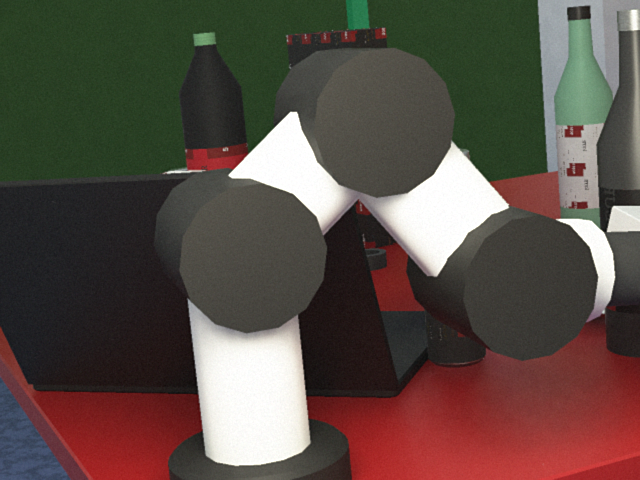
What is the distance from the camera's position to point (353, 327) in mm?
978

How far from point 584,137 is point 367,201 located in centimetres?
82.5

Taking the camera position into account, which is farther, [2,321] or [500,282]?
[2,321]

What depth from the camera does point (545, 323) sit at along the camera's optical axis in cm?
78.1

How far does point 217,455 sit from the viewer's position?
0.804 meters

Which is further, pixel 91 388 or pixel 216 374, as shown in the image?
pixel 91 388

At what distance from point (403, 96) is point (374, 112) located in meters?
0.022

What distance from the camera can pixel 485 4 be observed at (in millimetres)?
4253

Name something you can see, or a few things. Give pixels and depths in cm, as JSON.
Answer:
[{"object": "bottle", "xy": [580, 121], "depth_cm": 156.0}]

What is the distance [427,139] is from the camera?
2.549 ft

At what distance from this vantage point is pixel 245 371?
30.83 inches

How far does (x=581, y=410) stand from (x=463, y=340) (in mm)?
159

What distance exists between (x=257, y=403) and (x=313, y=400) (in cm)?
24.4

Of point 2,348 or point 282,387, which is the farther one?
point 2,348

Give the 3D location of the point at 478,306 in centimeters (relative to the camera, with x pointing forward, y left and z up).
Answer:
(76.6, -10.1, -4.2)

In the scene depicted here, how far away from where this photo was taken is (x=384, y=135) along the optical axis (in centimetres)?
76.8

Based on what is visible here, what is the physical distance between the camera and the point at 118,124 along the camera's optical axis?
4.527 metres

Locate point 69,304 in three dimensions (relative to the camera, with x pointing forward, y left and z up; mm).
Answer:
(1049, 218, -56)
